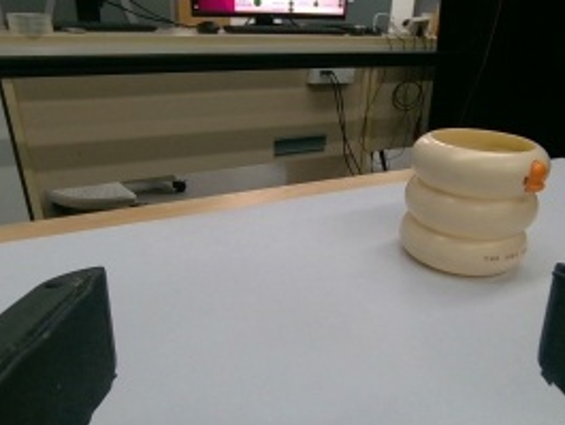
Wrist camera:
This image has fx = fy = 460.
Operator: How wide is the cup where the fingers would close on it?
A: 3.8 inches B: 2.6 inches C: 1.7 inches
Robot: A
